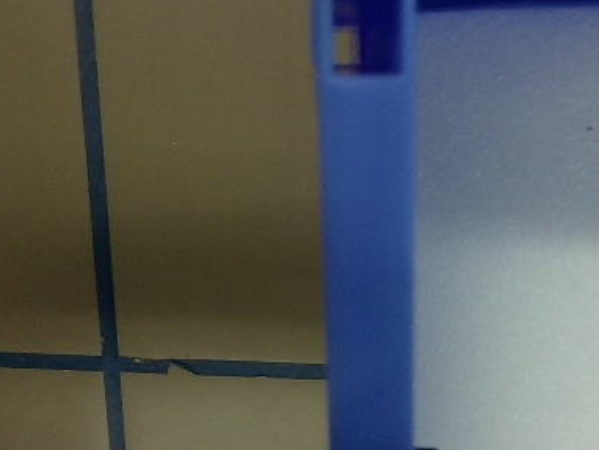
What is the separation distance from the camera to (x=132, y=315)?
1.384 feet

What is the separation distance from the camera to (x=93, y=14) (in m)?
0.388

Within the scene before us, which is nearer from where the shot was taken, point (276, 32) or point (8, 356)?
point (276, 32)

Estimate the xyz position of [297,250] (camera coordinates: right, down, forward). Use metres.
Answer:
(-0.001, 0.014, 0.398)

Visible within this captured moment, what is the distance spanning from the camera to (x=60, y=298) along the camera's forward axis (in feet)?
1.403

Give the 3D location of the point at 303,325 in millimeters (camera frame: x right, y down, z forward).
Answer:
(2, 56, 407)

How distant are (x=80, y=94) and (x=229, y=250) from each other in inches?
4.55

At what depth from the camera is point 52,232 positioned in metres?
0.419

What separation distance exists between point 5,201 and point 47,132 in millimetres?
49

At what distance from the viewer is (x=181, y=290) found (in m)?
0.414

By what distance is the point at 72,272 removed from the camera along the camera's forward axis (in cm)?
42.3

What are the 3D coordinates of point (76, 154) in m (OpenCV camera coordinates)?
(-0.122, -0.039, 0.406)

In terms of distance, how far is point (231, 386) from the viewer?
422 mm

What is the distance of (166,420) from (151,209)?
128 millimetres

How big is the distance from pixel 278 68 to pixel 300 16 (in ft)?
0.093

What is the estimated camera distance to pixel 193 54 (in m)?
0.384

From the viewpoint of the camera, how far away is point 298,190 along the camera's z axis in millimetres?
391

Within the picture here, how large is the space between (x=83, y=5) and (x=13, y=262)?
0.151 meters

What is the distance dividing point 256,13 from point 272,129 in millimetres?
60
